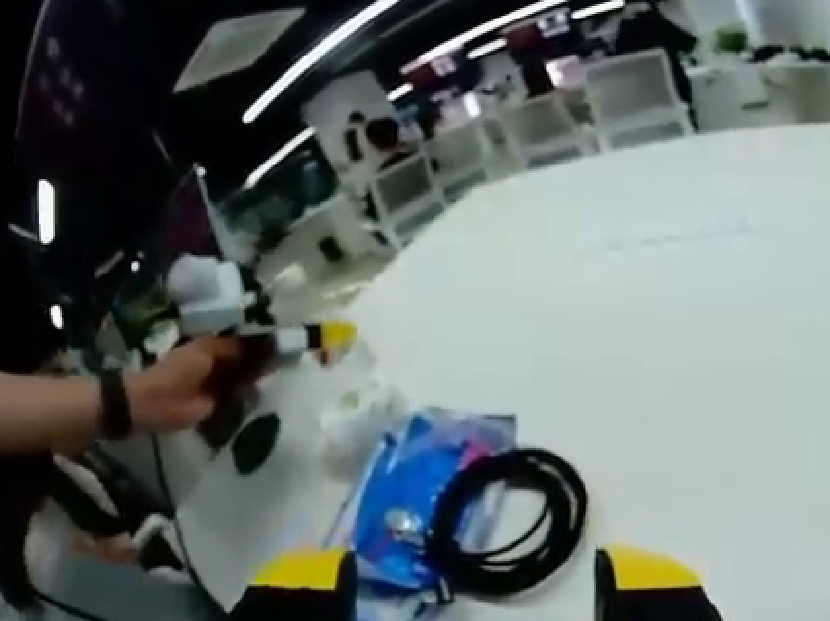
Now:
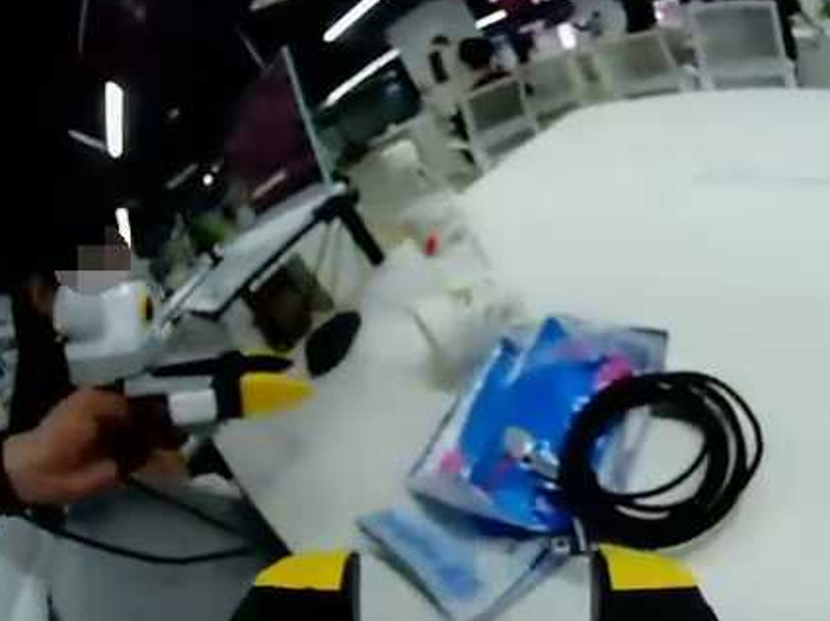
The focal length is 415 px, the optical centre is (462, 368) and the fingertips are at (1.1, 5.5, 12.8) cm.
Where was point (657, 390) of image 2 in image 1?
[508, 466]
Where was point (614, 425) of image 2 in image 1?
[475, 498]
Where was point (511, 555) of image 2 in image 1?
[400, 608]
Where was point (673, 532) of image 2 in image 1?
[520, 580]
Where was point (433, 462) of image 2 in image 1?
[338, 538]
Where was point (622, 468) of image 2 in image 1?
[481, 532]
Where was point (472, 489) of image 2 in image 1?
[359, 559]
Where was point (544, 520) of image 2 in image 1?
[420, 579]
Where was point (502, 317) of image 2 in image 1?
[385, 414]
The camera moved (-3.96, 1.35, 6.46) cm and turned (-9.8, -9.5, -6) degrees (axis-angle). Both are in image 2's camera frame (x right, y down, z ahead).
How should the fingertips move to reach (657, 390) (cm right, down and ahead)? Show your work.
In image 1: (508, 466)
Lens distortion: too large to triangulate
Depth ≈ 22.7 cm
Right of the camera ≈ 11.6 cm
Down from the camera ≈ 1.3 cm
From the fingertips = (right, down, depth) − fingertips = (11.6, 1.3, 22.7) − (1.1, 5.5, 12.8) = (10.5, -4.2, 9.9) cm
Would closing now pinch that exact spot? no
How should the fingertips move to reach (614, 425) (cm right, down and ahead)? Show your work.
In image 1: (475, 498)
Lens distortion: too large to triangulate
Depth ≈ 22.9 cm
Right of the camera ≈ 8.9 cm
Down from the camera ≈ 3.3 cm
From the fingertips = (right, down, depth) − fingertips = (8.9, 3.3, 22.9) − (1.1, 5.5, 12.8) = (7.8, -2.2, 10.1) cm
Would closing now pinch that exact spot? no
